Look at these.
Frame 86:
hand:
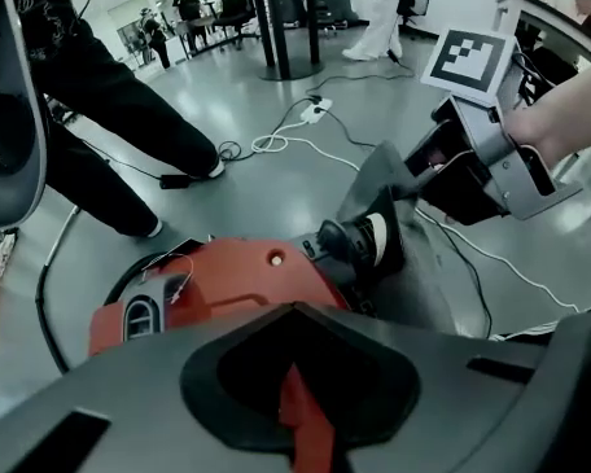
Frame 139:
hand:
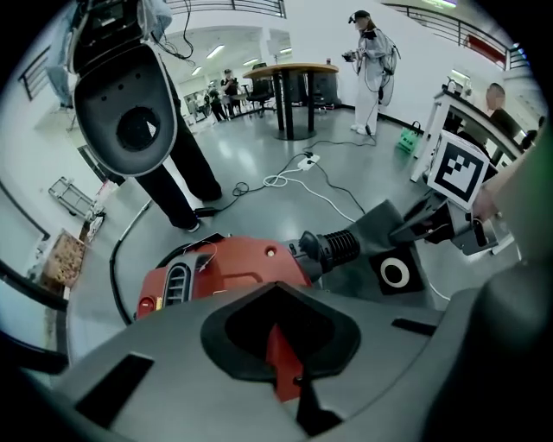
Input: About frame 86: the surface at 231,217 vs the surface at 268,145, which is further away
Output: the surface at 268,145
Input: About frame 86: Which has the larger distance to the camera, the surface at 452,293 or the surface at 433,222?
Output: the surface at 433,222
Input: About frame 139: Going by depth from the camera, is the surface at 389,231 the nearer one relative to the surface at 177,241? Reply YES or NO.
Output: YES
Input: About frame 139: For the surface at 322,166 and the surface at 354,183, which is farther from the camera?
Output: the surface at 322,166
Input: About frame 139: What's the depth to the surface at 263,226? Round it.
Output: 0.69 m
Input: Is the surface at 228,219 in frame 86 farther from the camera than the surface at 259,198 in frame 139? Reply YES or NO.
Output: NO
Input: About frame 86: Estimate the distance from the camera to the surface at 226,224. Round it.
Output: 0.67 m
